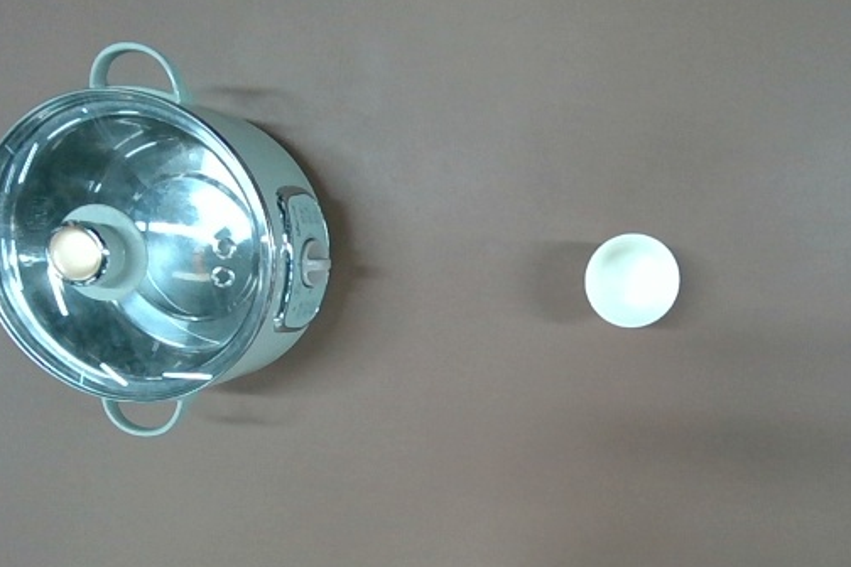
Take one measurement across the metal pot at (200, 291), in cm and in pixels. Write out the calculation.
Real span ≈ 26.2 cm
Edge pixels: (30, 357), (257, 131)
Apparent span = √((257 - 30)² + (357 - 131)²) = 320 px
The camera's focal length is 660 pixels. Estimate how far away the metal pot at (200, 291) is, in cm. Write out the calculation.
Depth = focal length × real span / apparent span = 660 × 26.2 / 320 = 54.0 cm
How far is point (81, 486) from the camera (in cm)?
69.5
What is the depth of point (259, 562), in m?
0.701
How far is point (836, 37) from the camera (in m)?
0.571
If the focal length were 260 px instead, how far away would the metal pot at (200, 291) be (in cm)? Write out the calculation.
Depth = focal length × real span / apparent span = 260 × 26.2 / 320 = 21.3 cm
